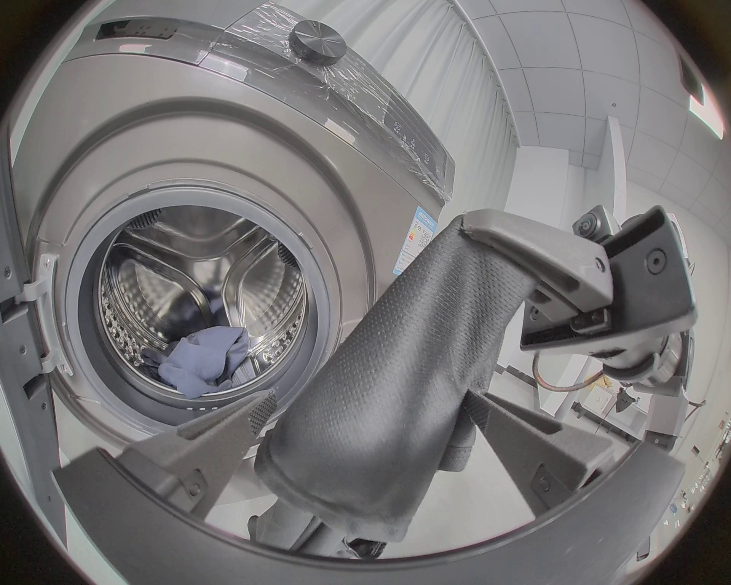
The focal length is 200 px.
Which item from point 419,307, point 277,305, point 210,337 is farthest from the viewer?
point 277,305

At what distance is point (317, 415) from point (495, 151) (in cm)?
244.1

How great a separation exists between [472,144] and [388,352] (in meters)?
1.837

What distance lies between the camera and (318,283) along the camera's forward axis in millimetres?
227

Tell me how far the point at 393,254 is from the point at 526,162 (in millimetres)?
3084

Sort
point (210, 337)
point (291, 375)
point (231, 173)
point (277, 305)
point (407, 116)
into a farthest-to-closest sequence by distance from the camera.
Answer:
point (277, 305) → point (210, 337) → point (291, 375) → point (407, 116) → point (231, 173)

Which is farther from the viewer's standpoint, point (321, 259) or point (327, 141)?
point (321, 259)

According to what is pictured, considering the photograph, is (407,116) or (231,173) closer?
(231,173)

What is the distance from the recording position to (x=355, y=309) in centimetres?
28.9

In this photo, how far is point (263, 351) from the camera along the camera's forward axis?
1.660 ft

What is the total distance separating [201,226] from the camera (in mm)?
325

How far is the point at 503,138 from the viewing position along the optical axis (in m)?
1.540

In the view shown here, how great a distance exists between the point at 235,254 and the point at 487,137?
2.128m

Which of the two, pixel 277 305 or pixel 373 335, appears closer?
pixel 373 335

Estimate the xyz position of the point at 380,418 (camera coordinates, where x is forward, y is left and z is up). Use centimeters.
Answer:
(6.9, -0.6, -4.9)

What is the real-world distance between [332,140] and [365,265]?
0.157 meters

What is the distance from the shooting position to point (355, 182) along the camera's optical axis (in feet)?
0.666

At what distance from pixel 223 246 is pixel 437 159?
44.5 cm

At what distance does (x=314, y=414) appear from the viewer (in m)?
0.073

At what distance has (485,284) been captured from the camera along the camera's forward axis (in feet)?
0.227

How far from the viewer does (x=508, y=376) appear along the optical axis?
76.61 inches

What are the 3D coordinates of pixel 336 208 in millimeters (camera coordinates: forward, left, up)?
(212, 33, 95)

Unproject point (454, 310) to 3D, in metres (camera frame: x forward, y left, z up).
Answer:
(0.073, -0.035, -0.007)
